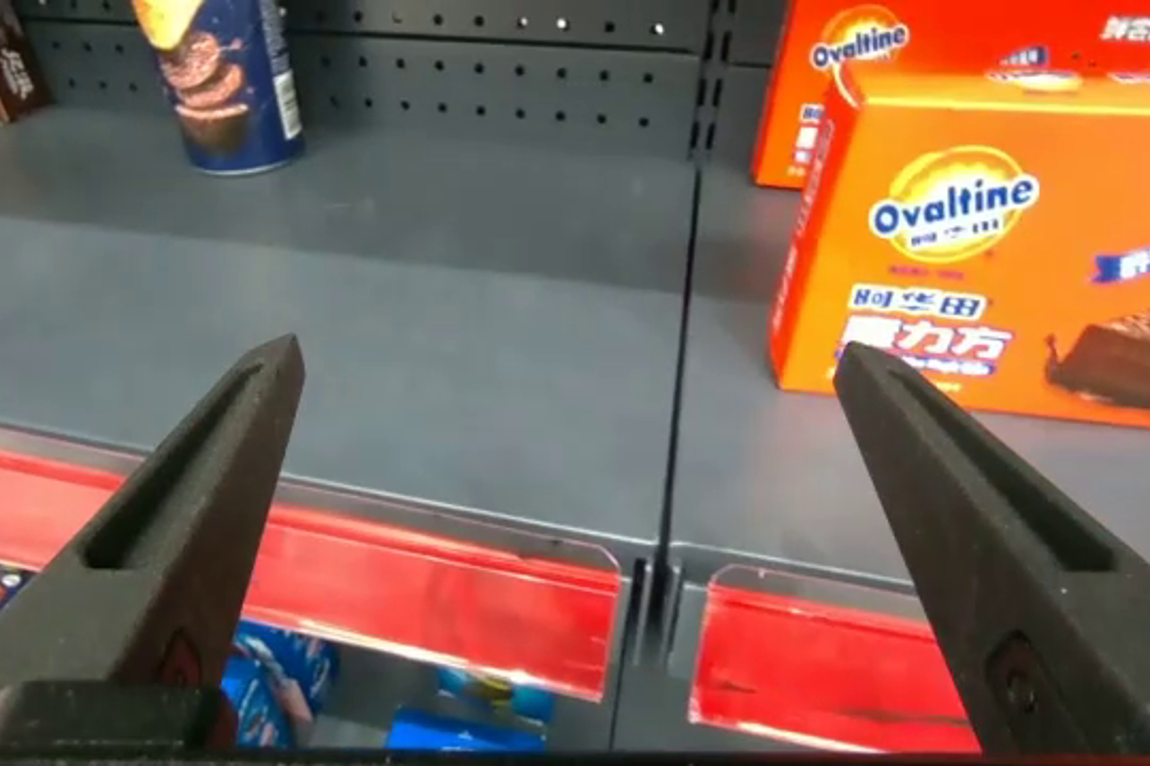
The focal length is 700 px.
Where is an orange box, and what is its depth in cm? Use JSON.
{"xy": [999, 254], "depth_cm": 20.0}
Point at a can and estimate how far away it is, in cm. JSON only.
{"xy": [218, 43], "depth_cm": 35.5}
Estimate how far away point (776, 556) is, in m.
0.19
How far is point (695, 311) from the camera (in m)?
0.29
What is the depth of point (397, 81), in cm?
42.8
